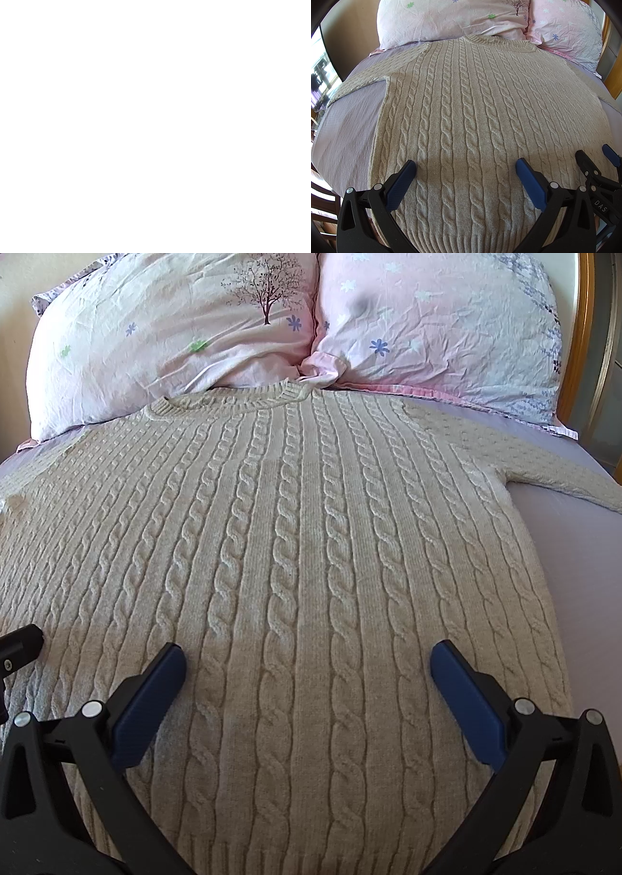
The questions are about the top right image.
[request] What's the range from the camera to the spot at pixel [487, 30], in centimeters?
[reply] 25.9 cm.
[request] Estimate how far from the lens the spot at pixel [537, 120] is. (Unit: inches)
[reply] The spot at pixel [537, 120] sits about 5.2 in away.
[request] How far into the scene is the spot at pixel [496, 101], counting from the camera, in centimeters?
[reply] I'd say 14.8 cm.
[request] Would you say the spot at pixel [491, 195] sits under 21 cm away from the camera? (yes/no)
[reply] Yes
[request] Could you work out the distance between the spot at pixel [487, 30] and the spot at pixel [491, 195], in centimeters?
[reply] It comes to 37.8 cm.
